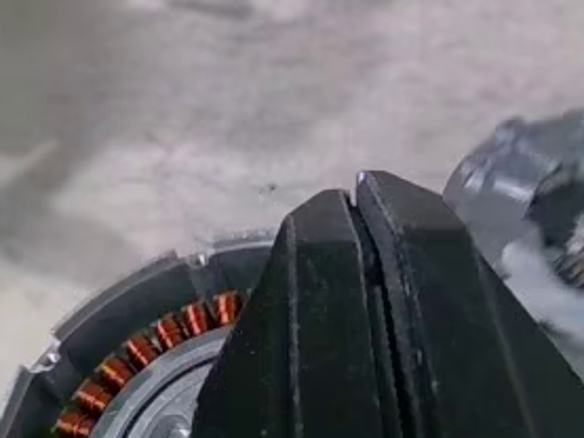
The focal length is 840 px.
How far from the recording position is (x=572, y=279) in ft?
0.531

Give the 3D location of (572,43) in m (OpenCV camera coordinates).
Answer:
(0.082, -0.052, 0.242)

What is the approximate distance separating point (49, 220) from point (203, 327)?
9.0cm

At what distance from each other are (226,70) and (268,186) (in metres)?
0.057

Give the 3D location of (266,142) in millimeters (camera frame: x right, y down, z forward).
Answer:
(-7, -23, 242)

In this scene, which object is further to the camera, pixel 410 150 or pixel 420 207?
pixel 410 150

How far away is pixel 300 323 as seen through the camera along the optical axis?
0.232 feet

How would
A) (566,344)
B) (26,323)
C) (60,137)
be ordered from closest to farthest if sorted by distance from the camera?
(566,344) → (26,323) → (60,137)

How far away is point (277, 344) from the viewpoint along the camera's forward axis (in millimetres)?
70

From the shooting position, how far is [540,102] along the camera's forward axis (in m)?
0.228

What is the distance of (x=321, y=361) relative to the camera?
6.7 cm

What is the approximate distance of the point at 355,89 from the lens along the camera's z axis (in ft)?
0.814

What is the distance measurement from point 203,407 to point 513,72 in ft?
0.629

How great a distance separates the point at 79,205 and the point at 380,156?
0.286 feet

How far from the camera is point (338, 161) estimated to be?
0.228 m

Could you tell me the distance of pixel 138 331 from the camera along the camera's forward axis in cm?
17.3

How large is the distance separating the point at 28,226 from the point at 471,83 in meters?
0.133

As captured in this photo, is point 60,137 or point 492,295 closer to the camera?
point 492,295

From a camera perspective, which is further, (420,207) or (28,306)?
(28,306)

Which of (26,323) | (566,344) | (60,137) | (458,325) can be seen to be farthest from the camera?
(60,137)

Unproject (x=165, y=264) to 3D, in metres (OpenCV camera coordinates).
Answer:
(-0.026, 0.009, 0.174)

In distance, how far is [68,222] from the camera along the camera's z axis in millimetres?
236

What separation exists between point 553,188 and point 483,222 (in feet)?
0.077
